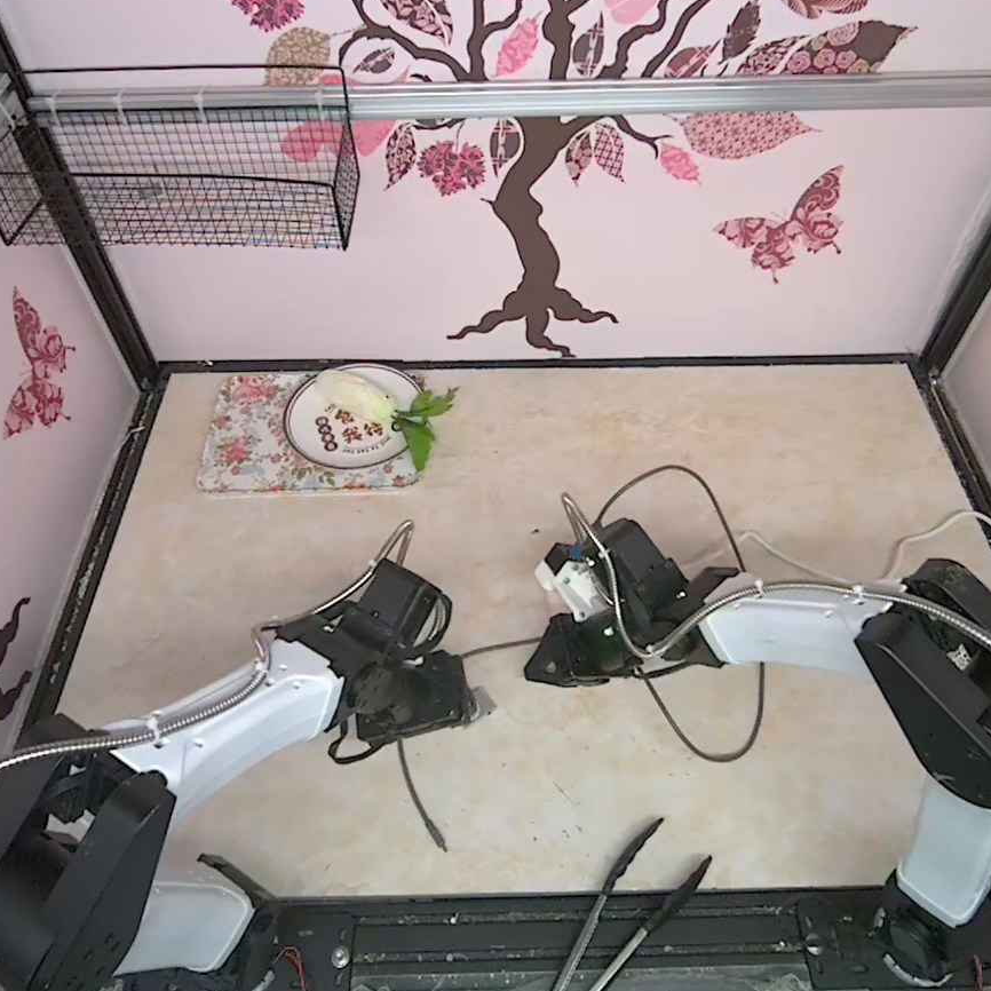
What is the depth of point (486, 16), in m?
0.898
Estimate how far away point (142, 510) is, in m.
1.072
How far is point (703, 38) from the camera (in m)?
0.919
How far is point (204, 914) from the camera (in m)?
0.587
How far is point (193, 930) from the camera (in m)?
0.580
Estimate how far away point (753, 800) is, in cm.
84.5
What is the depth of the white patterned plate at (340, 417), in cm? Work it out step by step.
Physical size ≈ 16.0 cm
Edges: (283, 417), (396, 417)
Apparent size = 396 - 283 = 113 px
Focal length ≈ 830 px
Depth = focal length · physical size / apparent size = 830 · 16.0 / 113 = 117.5 cm
